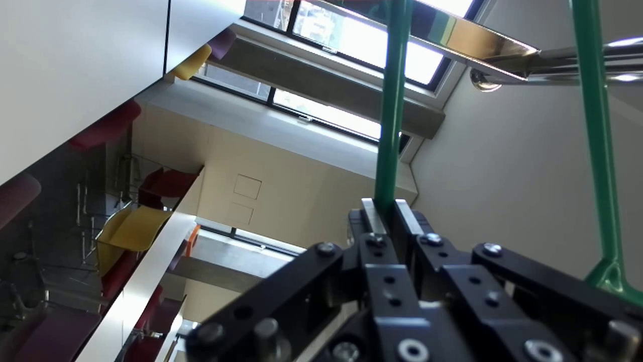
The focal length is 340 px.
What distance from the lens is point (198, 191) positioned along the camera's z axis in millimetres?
3488

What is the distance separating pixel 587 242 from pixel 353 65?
8.213 ft

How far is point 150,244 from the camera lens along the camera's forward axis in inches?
99.16

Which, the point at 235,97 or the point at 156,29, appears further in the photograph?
the point at 235,97

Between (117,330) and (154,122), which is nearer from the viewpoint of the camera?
(117,330)

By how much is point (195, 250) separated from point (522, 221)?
385.9cm

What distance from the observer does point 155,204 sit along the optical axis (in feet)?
9.68

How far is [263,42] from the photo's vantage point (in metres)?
3.26

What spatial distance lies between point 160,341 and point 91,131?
4.09m

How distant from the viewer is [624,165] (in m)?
1.24

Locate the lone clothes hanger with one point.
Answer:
(392, 111)

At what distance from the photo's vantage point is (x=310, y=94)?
3.35 meters

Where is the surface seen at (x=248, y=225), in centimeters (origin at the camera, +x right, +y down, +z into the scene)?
(-75.5, 50.4, 381.3)

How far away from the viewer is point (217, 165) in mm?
3444

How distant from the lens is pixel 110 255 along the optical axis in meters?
2.59

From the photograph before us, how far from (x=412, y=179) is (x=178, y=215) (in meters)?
2.30

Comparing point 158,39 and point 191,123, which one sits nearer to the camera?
point 158,39

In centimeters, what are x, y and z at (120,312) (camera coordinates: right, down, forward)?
(-133.2, 89.6, 233.5)
